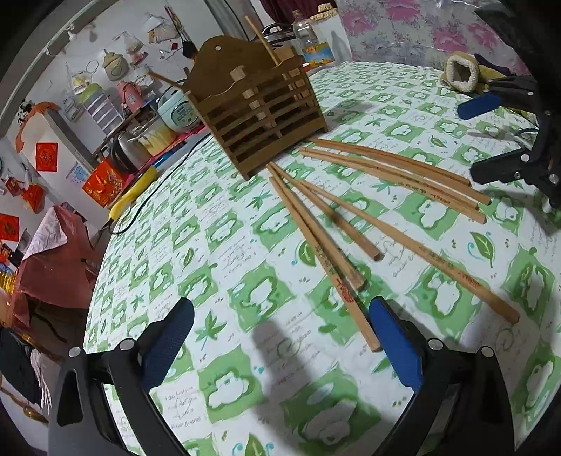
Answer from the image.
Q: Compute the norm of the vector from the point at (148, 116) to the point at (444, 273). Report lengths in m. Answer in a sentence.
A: Between the point at (148, 116) and the point at (444, 273), the distance is 2.296 m.
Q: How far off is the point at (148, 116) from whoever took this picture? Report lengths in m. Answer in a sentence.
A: From the look of it, the point at (148, 116) is 1.517 m from the camera.
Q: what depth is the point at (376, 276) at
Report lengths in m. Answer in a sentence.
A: The camera is separated from the point at (376, 276) by 0.123 m.
